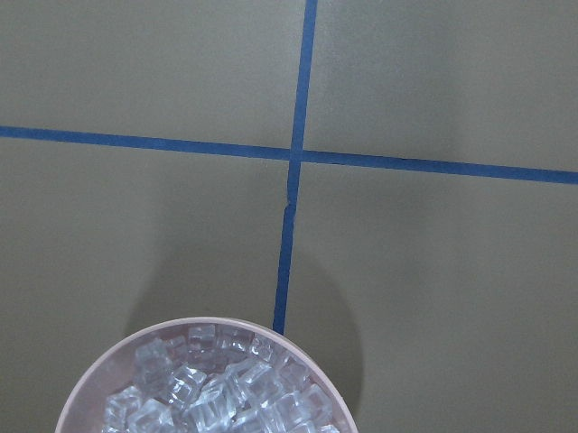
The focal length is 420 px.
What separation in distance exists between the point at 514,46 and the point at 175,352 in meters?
0.37

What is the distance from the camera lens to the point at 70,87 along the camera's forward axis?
378mm

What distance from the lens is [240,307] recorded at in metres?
0.36

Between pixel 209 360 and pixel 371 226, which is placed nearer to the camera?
pixel 209 360

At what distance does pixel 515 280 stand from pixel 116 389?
1.061 ft

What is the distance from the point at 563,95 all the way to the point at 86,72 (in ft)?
1.36

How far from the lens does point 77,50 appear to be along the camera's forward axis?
380 mm

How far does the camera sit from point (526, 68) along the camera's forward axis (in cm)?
35.0

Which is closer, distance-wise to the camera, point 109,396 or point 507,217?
point 109,396

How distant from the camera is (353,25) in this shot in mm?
362

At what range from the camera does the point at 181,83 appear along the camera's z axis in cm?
37.1

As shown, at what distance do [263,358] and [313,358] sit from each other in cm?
7.2

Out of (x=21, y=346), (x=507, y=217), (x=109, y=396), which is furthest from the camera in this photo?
(x=21, y=346)

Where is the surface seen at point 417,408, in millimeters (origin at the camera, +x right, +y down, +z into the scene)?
(105, 160, 344)

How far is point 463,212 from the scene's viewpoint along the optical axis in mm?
348

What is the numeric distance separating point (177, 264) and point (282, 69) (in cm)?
19.3

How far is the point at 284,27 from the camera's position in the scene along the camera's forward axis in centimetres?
36.6

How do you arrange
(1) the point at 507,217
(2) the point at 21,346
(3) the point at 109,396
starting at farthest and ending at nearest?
(2) the point at 21,346, (1) the point at 507,217, (3) the point at 109,396

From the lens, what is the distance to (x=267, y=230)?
35.9cm

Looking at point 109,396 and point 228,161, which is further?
point 228,161

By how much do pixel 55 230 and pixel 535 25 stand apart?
452mm

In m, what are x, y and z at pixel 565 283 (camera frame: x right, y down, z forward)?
(0.225, 0.056, 0.340)

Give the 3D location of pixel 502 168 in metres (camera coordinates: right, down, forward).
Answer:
(0.177, -0.039, 0.347)
